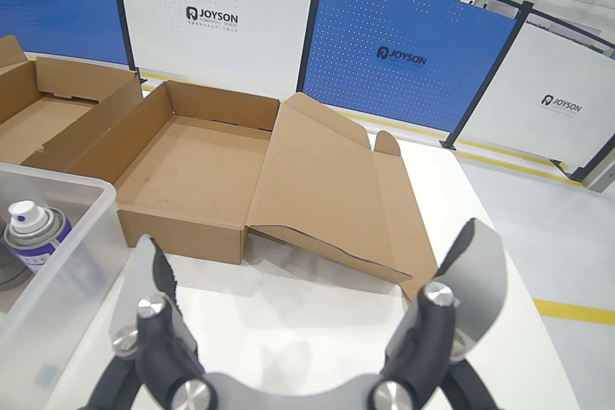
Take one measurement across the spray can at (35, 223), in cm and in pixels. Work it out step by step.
Physical size: about 4.0 cm
Endpoints: (14, 250), (48, 208)
Apparent size = sqrt((48 - 14)^2 + (250 - 208)^2) = 54 px
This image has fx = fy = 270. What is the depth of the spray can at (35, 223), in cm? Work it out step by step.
Depth = focal length * physical size / apparent size = 270 * 4.0 / 54 = 20.0 cm
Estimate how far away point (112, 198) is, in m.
0.234
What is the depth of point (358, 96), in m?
2.268
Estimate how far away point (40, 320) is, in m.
0.179
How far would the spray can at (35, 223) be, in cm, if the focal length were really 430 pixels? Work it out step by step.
Depth = focal length * physical size / apparent size = 430 * 4.0 / 54 = 31.9 cm
